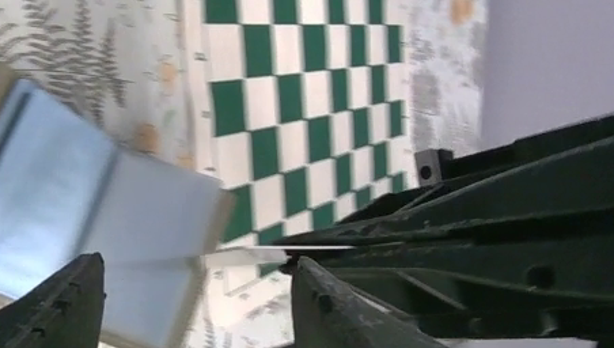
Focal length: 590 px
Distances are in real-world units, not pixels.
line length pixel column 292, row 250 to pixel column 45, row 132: 14.5 centimeters.
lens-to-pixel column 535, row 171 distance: 20.1 centimeters.
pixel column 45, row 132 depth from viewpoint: 26.5 centimeters.
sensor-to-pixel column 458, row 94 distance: 76.8 centimeters.
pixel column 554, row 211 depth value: 19.8 centimeters.
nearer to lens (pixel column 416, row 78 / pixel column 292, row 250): Pixel column 292, row 250.
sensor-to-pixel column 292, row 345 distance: 48.7 centimeters.
